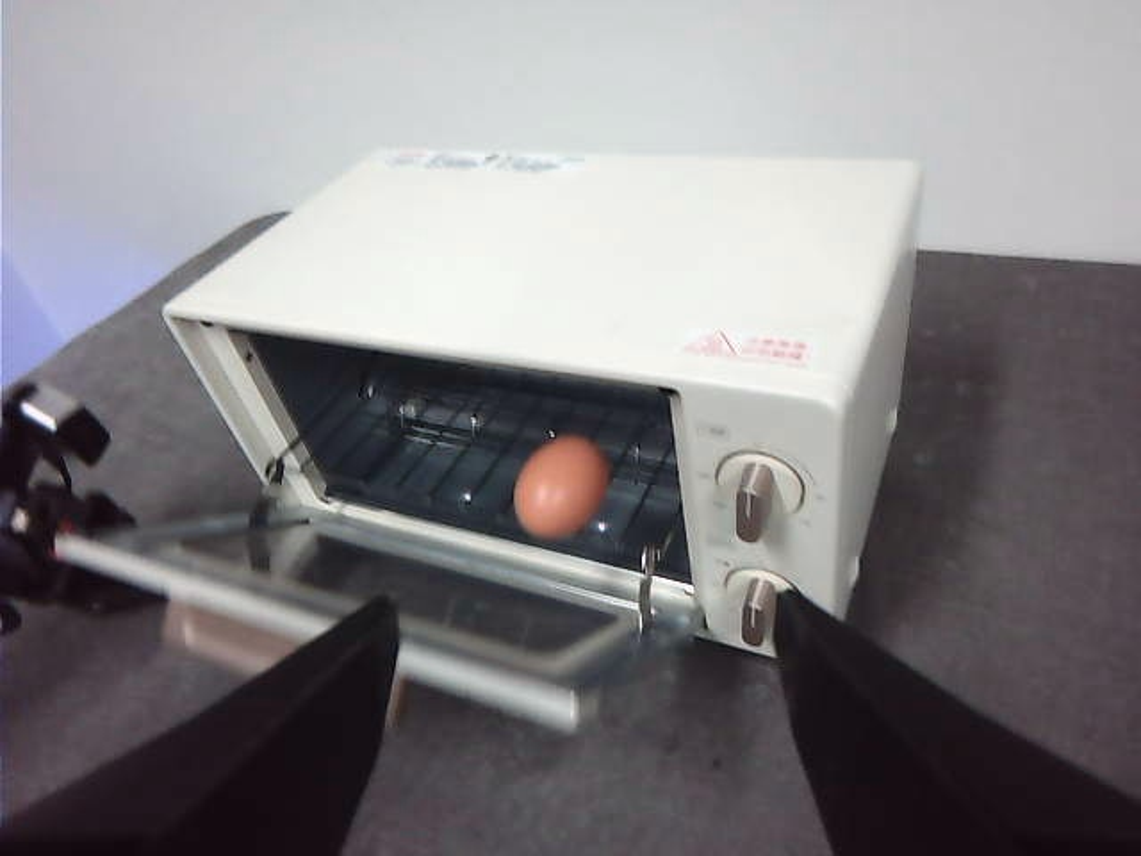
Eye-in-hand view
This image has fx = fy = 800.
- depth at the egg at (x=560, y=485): 41.5 centimetres
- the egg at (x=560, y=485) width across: 5.7 centimetres
